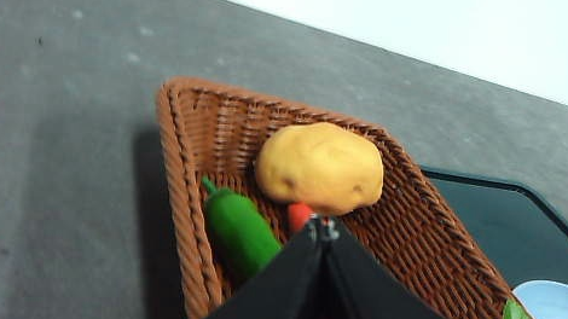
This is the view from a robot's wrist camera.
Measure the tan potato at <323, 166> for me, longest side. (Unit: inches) ~3.4 inches.
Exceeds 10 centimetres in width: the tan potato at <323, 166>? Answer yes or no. No.
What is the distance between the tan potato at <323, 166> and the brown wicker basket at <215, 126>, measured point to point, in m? ~0.087 metres.
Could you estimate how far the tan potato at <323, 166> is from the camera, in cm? ~35.7 centimetres.
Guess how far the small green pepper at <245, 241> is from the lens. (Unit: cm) ~29.4 centimetres.
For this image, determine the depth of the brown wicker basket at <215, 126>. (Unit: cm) ~39.0 centimetres.
